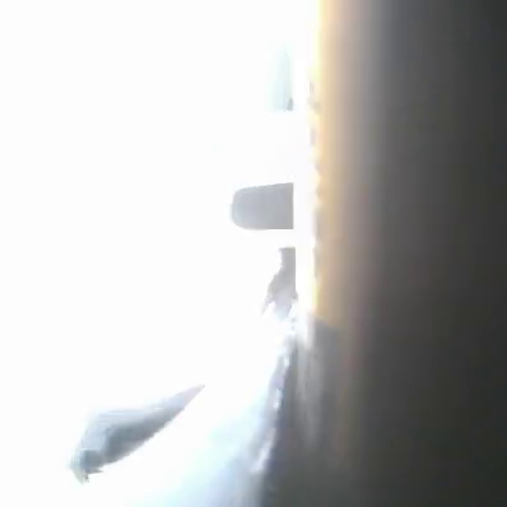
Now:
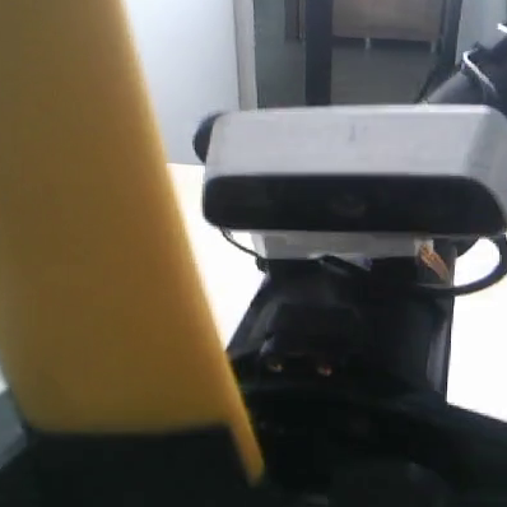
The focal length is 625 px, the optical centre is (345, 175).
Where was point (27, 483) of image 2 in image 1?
on the gripper
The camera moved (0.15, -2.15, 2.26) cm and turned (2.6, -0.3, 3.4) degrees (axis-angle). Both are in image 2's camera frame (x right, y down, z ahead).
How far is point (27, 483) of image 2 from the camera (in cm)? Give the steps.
Match in image 1: it moves with the camera, so can't triangulate
Estimated depth: about 6.8 cm
